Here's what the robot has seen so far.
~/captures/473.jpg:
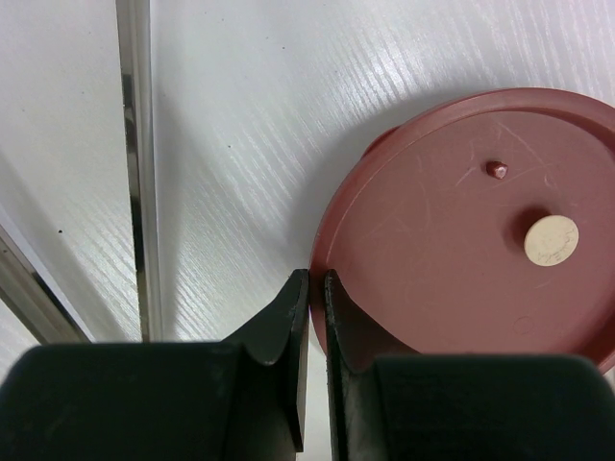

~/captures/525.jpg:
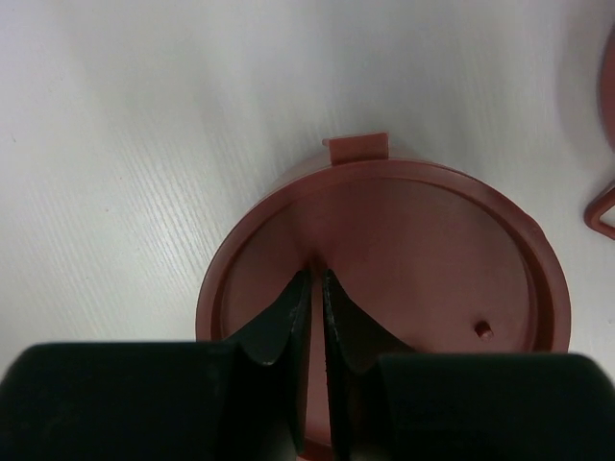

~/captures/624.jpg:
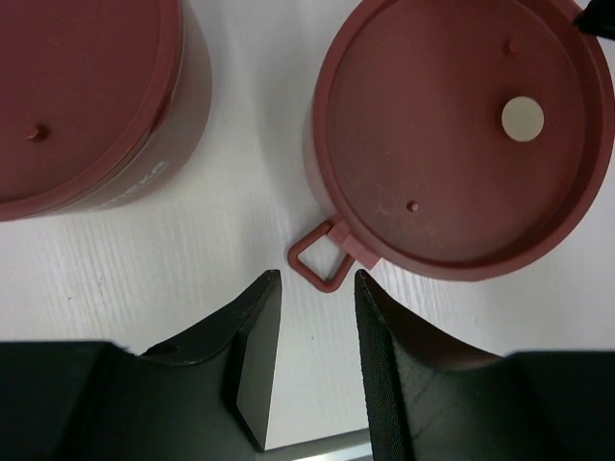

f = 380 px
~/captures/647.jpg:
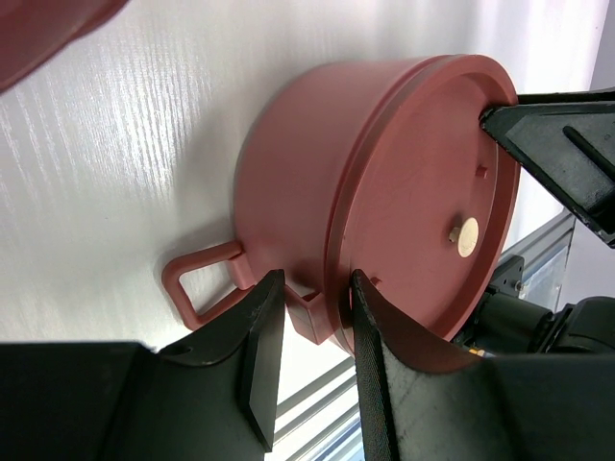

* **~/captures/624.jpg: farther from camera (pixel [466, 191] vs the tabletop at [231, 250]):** the tabletop at [231, 250]
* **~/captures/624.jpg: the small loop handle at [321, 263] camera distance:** 23.9 centimetres
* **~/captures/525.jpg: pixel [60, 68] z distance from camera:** 21.0 centimetres
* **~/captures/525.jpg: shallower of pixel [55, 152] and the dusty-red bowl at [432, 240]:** the dusty-red bowl at [432, 240]
